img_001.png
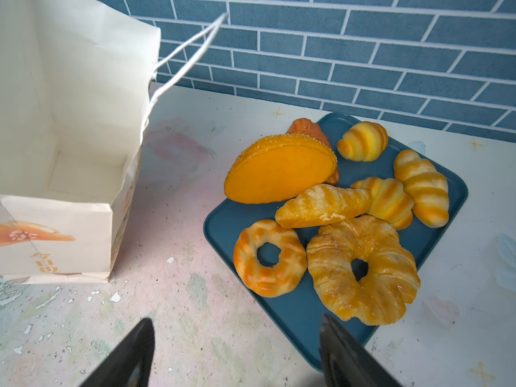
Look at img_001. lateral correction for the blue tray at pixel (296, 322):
right
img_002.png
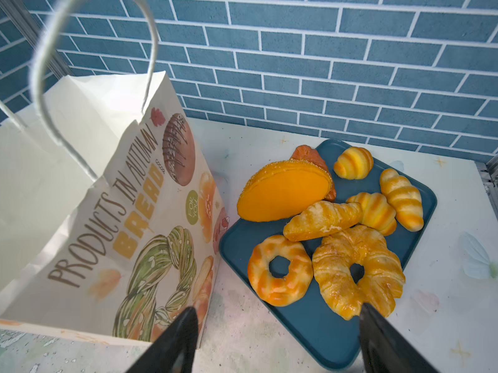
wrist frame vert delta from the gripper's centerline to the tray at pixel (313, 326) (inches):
down 8.6
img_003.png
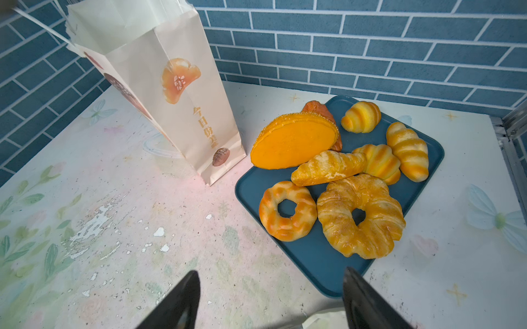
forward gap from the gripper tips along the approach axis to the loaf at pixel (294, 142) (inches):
11.3
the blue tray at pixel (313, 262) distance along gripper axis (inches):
6.0
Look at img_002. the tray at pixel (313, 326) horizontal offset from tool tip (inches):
right 2.4
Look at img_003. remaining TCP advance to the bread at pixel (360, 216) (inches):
8.1
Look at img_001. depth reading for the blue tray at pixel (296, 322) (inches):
11.7
